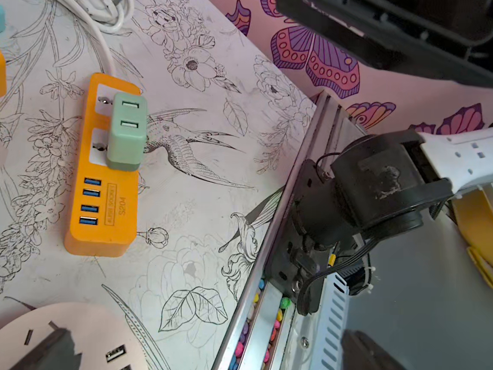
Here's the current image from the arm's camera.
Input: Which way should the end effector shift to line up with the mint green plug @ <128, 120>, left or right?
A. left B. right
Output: A
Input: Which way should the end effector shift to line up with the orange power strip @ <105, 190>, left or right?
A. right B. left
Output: B
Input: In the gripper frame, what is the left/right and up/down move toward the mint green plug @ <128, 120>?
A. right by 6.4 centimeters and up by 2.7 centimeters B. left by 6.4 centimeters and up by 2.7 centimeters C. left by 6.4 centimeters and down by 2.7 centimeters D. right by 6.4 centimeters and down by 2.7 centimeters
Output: B
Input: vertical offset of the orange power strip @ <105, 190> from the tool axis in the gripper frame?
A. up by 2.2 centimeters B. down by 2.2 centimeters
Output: B
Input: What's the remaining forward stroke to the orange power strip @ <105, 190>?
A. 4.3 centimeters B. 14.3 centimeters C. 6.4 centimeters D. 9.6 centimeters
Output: B
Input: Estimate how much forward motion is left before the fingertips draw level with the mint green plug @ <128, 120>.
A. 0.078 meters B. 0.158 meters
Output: B
